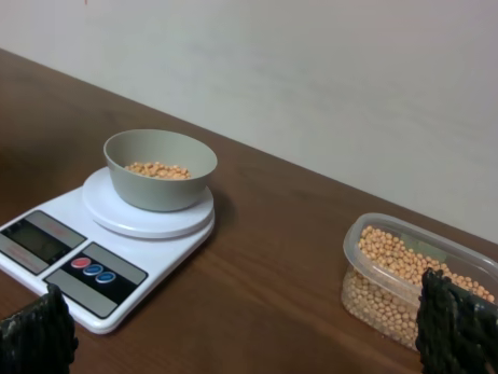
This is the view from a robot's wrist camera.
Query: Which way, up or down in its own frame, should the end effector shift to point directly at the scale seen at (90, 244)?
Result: Move down.
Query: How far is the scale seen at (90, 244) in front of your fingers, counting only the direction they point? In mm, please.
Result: About 204 mm.
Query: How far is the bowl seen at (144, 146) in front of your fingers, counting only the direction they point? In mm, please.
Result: About 333 mm.
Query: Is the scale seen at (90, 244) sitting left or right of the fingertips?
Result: Left, judging by the image.
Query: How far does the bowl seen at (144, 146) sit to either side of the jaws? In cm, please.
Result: Something like 11.1 cm to the left.
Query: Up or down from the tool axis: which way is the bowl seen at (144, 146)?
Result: Move down.
